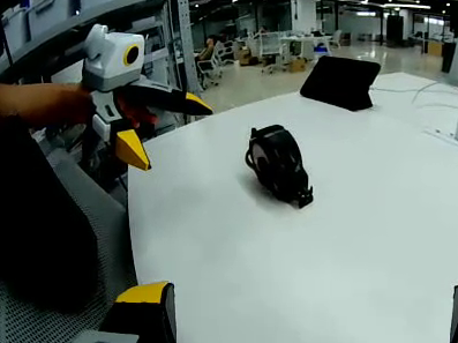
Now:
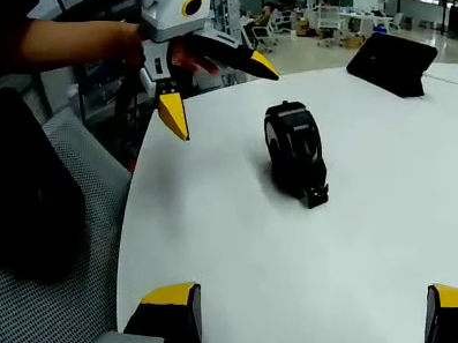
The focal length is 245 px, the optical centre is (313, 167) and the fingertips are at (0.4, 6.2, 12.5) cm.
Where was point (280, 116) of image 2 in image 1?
[266, 137]
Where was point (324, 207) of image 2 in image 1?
[312, 207]
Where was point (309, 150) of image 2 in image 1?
[294, 160]
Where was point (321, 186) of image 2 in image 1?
[306, 189]
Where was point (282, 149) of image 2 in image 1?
[271, 163]
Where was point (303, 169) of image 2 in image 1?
[291, 177]
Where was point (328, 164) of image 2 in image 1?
[308, 171]
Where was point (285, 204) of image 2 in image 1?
[277, 209]
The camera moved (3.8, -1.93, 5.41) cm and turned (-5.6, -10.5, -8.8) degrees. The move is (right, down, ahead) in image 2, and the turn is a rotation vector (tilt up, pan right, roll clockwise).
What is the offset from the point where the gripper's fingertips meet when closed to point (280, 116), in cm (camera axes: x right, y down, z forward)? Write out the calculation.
Same point in image 1: (266, 137)
Lens distortion: small
With the camera's turn undone = (266, 137) rotated by (5.6, 10.5, 8.8) degrees = (318, 110)
Disparity in x = 318 - 280 = 38 px
Pixels from centre = 318 - 313 = 5 px
Depth = (focal length · move right - pixels from centre · move ahead) / disparity = (245 · 3.8 - 5 · 5.41) / 38 = (931 - 27.05) / 38 = 903.95 / 38 = 23.8 cm
Right of the camera ≈ -3.3 cm
Down from the camera ≈ -5.1 cm
Offset = (right, down, depth) - fingertips = (-3.3, -5.1, 23.8) - (0.4, 6.2, 12.5) = (-3.7, -11.3, 11.3) cm
Would the fingertips close on that exact spot? no
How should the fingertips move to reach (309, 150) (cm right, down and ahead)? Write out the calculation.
Same point in image 1: (294, 160)
Lens distortion: small
With the camera's turn undone = (294, 160) rotated by (5.6, 10.5, 8.8) degrees = (342, 136)
Disparity in x = 342 - 309 = 33 px
Pixels from centre = 342 - 313 = 29 px
Depth = (focal length · move right - pixels from centre · move ahead) / disparity = (245 · 3.8 - 29 · 5.41) / 33 = (931 - 156.89) / 33 = 774.11 / 33 = 23.5 cm
Right of the camera = (x - centre x) · depth / focal length = (309 - 313) · 23.5 / 245 = -0.4 cm
Down from the camera = (y - centre y) · depth / focal length = (150 - 167) · 23.5 / 245 = -1.6 cm
Offset = (right, down, depth) - fingertips = (-0.4, -1.6, 23.5) - (0.4, 6.2, 12.5) = (-0.8, -7.8, 11.0) cm
Would the fingertips close on that exact spot? no
